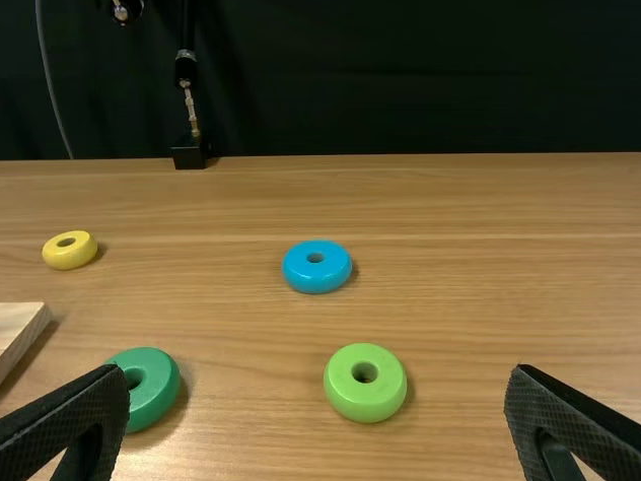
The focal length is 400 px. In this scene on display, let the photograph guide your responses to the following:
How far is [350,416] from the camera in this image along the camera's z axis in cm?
23.9

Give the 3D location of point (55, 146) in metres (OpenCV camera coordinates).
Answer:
(-0.495, -0.176, 0.721)

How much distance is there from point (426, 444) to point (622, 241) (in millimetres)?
322

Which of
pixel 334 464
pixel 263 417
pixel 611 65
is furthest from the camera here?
pixel 611 65

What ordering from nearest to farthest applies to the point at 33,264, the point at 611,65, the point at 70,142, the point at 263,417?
the point at 263,417, the point at 33,264, the point at 611,65, the point at 70,142

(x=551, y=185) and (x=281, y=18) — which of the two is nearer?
(x=551, y=185)

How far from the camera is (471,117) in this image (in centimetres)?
66.0

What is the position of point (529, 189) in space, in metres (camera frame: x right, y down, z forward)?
(0.265, -0.065, 0.500)

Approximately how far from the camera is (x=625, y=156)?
58.0cm

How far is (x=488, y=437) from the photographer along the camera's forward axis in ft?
0.771

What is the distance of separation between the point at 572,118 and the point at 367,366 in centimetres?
61.7

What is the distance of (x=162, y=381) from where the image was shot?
24.9 centimetres

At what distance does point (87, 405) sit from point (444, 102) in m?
0.679

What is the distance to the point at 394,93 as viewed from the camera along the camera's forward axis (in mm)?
652

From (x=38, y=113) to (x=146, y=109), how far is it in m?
0.202

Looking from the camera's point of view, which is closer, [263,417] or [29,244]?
[263,417]

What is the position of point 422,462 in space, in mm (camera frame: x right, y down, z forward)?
(58, 127, 224)

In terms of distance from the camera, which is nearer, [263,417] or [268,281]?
[263,417]

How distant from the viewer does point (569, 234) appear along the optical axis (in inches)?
16.28

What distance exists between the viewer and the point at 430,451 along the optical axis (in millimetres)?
229

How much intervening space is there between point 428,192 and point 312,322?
0.263 m

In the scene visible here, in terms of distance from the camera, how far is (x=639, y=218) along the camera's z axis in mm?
437

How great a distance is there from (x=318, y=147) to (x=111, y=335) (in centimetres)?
49.2
